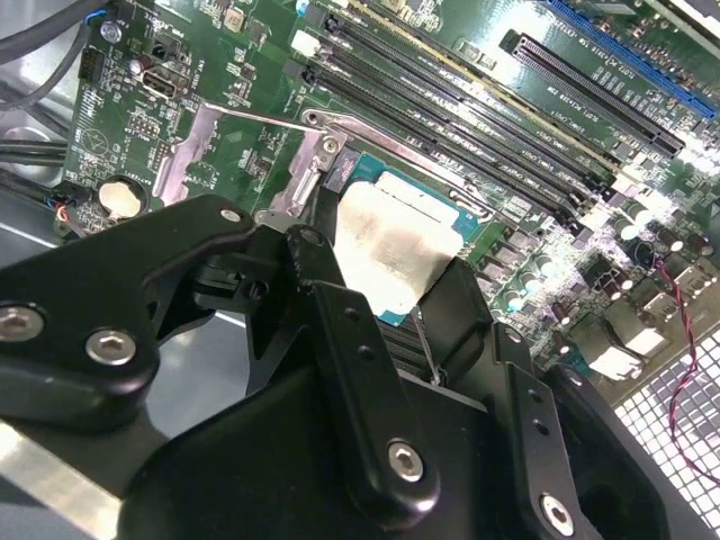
Q1. Less than 8 cm from the camera: is that where point (536,160) is?
A1. No

Q2. What is the range offset of point (527,212) behind point (514,334) in centimeters?
A2. 9.8 cm

Q3. Give the depth of point (304,443) relative to the camera. (Unit: centimeters)
A3. 6.7 cm

Q4. Guess how far point (476,176) is from the lens. (Unit: centimeters)
A4. 21.1 cm

Q5. Using depth, how far is point (527,212) from point (536,160) in centimeters?
A5. 2.7 cm

Q6. For my depth test, please say which of point (583,334) and point (331,493) is the farther object.
A6. Point (583,334)

